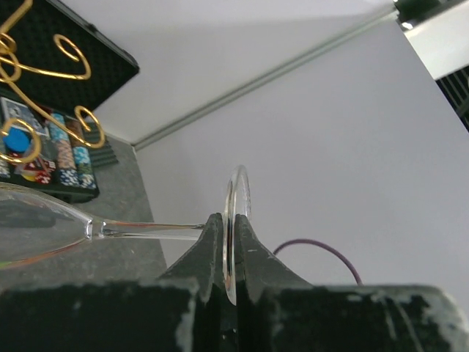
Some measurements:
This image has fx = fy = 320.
How far away from the viewer does the surface at (x=233, y=68) sit? Report lengths in centimeters. 94.9 centimeters
Which is further into the scene, the surface at (x=31, y=19) or the surface at (x=129, y=170)? the surface at (x=129, y=170)
i need the depth for the surface at (x=199, y=35)
Report lengths in centimeters. 78.6 centimeters
How much more depth does the surface at (x=156, y=134) have than the surface at (x=356, y=71)? Report lengths in centimeters. 18.1 centimeters
